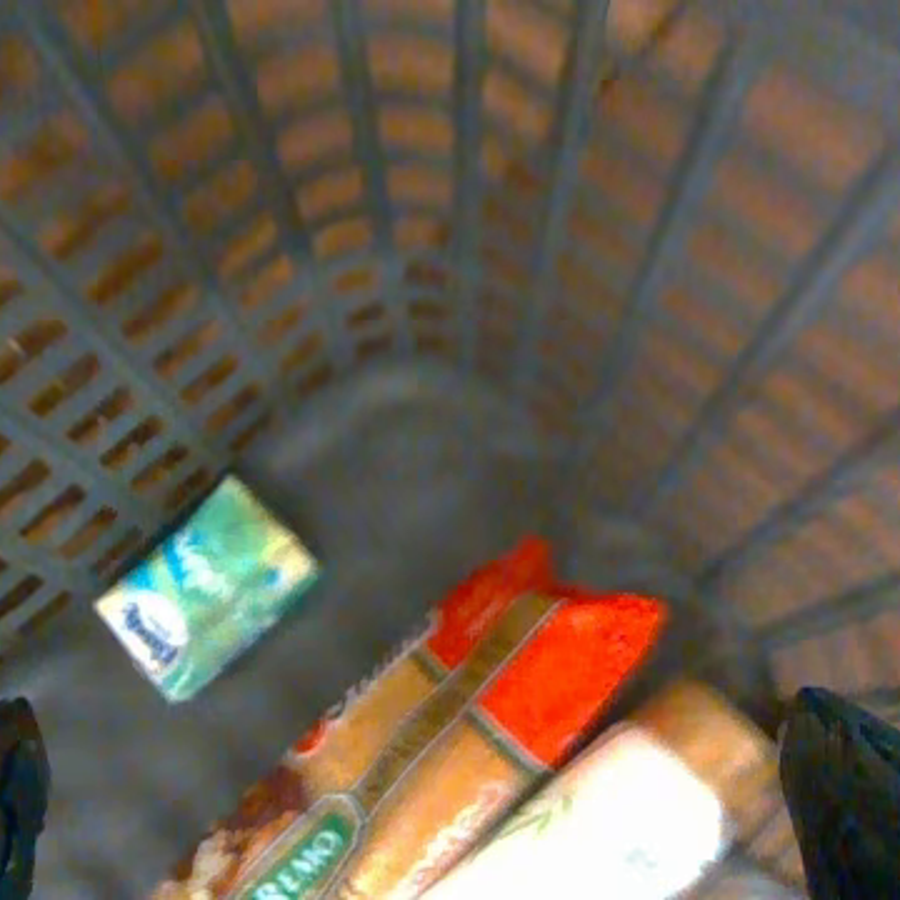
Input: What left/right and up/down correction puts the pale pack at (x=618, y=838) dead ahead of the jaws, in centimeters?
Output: Right by 6.3 centimetres, down by 15.0 centimetres.
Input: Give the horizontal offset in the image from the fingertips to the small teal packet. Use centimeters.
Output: Left by 8.5 centimetres.
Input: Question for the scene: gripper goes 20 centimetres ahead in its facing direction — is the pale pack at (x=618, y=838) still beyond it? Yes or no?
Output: No.
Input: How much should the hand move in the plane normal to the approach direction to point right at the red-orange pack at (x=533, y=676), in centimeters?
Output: Right by 3.7 centimetres, down by 10.8 centimetres.
